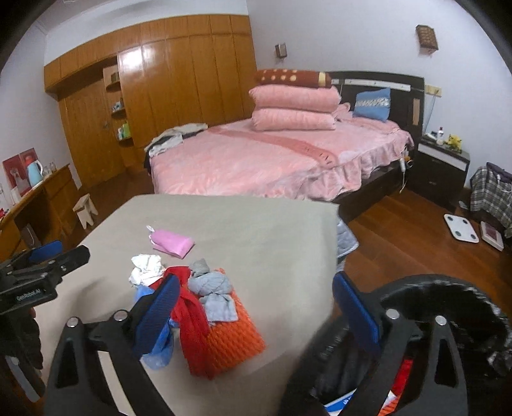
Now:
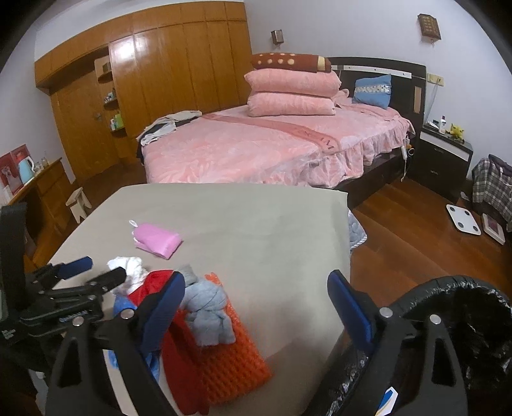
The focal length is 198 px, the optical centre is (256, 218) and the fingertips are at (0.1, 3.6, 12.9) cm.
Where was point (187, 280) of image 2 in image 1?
[200, 270]
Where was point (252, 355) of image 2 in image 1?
[251, 329]
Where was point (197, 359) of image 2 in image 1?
[206, 332]
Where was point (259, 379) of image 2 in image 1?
[256, 348]
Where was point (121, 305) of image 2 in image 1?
[142, 294]
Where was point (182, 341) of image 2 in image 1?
[196, 317]
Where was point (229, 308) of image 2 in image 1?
[233, 294]
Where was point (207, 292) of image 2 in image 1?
[217, 279]
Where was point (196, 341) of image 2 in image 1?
[207, 317]
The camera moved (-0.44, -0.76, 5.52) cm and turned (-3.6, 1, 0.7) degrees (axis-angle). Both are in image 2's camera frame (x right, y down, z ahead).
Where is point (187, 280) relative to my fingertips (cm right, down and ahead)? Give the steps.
In image 1: (200, 270)
Lens distortion: too large to triangulate
Depth ~ 15.6 cm
Right of the camera ~ -5.9 cm
Down from the camera ~ 5.3 cm
Offset = (right, down, depth) - fingertips = (-5.9, 5.3, 15.6) - (0.1, 3.6, 12.9) = (-6.0, 1.7, 2.7) cm
Between the fingers? no
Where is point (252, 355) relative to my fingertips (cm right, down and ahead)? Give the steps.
In image 1: (251, 329)
Lens distortion: too large to triangulate
Depth ~ 13.4 cm
Right of the camera ~ -0.3 cm
Down from the camera ~ 11.2 cm
Offset = (right, down, depth) - fingertips = (-0.3, 11.2, 13.4) - (0.1, 3.6, 12.9) = (-0.4, 7.6, 0.5) cm
Between the fingers? no
